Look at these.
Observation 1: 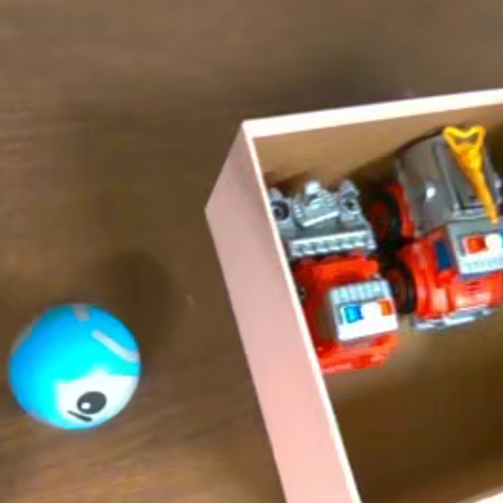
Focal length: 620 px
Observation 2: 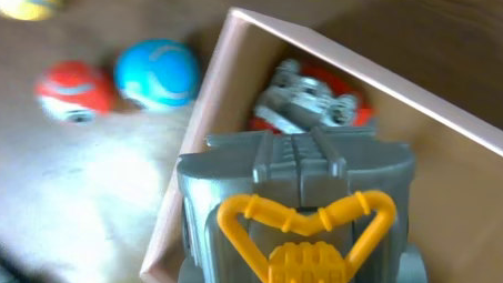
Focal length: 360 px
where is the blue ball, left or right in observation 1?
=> left
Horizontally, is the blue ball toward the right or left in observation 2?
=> left
